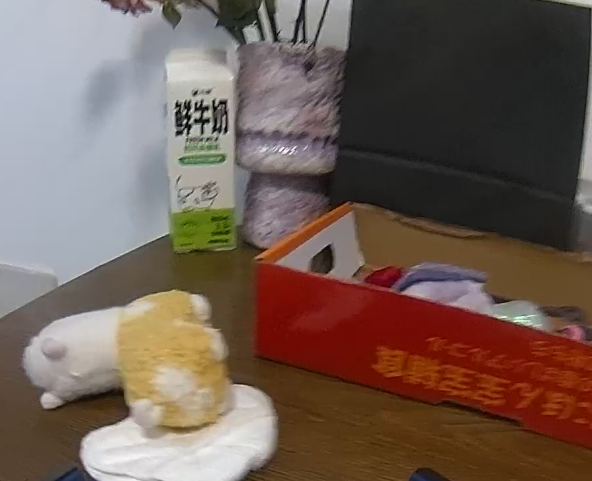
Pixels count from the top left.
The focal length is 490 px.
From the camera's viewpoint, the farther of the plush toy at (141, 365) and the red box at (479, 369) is the red box.
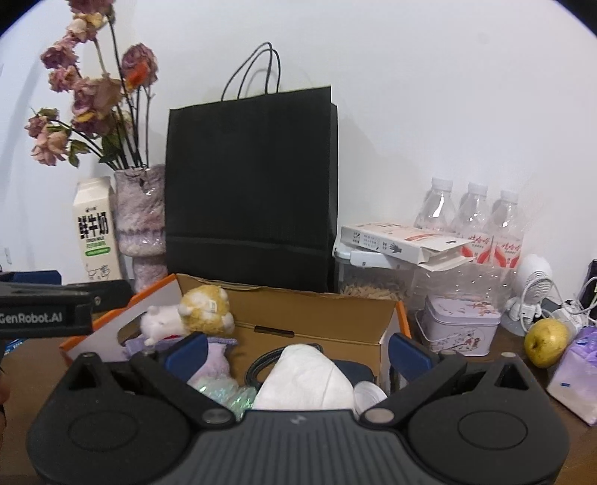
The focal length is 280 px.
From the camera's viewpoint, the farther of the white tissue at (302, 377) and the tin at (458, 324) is the tin.
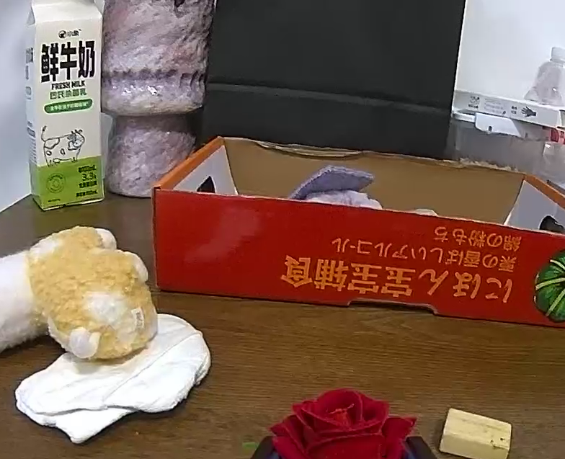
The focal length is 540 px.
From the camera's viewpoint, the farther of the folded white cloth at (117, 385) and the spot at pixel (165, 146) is the spot at pixel (165, 146).
